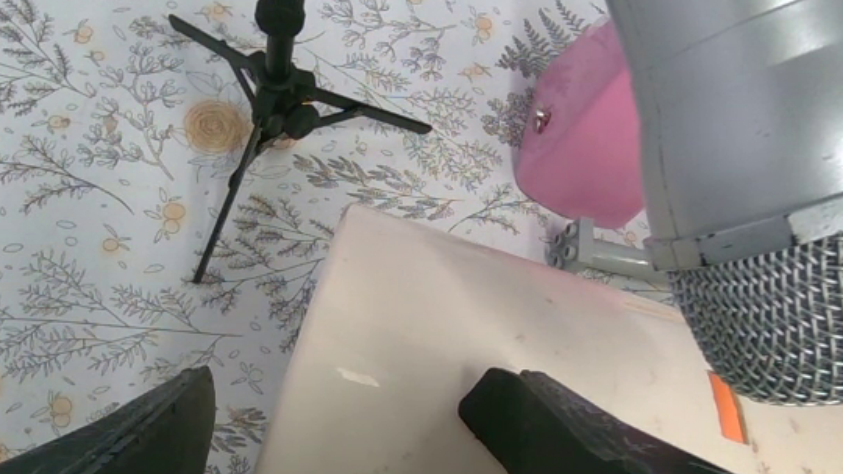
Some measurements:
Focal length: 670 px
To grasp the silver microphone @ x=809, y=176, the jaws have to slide right.
